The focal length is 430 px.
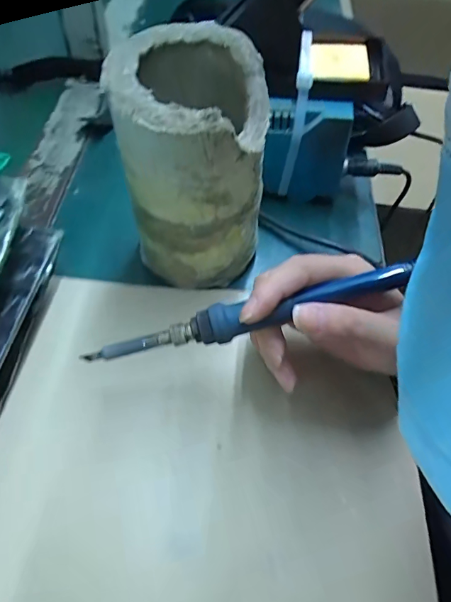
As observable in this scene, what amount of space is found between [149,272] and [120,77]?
15.4 cm

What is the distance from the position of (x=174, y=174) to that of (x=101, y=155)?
0.20 m

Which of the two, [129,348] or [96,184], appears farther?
[96,184]

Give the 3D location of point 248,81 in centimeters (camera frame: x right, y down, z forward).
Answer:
(1.4, -13.6, 26.9)

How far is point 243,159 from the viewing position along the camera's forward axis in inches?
10.15

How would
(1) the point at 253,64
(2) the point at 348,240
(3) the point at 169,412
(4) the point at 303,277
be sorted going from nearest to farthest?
1. (4) the point at 303,277
2. (1) the point at 253,64
3. (3) the point at 169,412
4. (2) the point at 348,240

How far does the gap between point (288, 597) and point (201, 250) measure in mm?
216

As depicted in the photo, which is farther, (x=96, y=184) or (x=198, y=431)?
(x=96, y=184)

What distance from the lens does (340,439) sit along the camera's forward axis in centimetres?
28.2

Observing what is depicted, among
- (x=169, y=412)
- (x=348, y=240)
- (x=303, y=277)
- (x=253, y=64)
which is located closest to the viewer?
(x=303, y=277)

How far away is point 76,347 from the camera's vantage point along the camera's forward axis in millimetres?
307

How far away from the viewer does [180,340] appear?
0.24 m

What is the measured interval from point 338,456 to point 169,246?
7.13 inches

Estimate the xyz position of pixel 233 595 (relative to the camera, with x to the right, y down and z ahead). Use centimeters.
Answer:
(0.4, 16.0, 23.7)

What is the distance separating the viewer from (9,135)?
54.4cm

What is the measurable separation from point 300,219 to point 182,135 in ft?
0.67

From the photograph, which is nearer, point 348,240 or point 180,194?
point 180,194

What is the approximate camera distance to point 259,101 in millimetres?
270

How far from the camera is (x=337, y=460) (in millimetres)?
274

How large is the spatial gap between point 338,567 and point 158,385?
0.15 meters

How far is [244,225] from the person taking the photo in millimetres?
309

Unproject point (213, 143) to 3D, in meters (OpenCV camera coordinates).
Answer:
(-0.007, -0.085, 0.234)

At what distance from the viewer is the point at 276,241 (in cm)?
38.8
